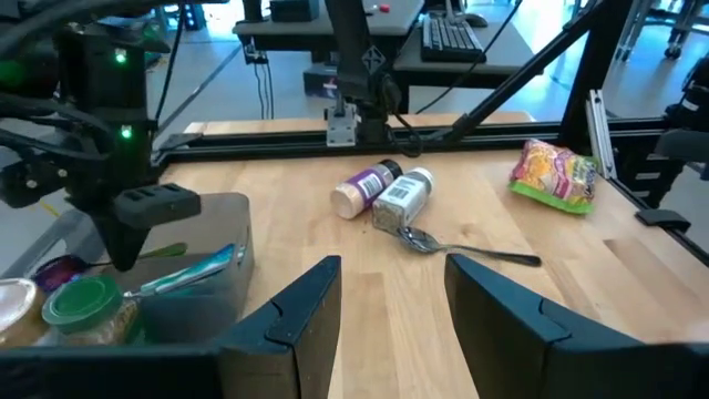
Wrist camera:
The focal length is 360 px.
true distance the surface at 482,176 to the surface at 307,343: 55.3 cm
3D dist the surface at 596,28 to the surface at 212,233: 62.2 cm
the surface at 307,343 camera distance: 6.6 cm
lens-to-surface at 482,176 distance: 57.3 cm
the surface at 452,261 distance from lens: 10.1 cm
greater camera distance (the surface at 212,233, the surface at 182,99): the surface at 182,99
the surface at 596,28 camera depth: 53.6 cm
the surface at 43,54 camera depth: 24.0 cm
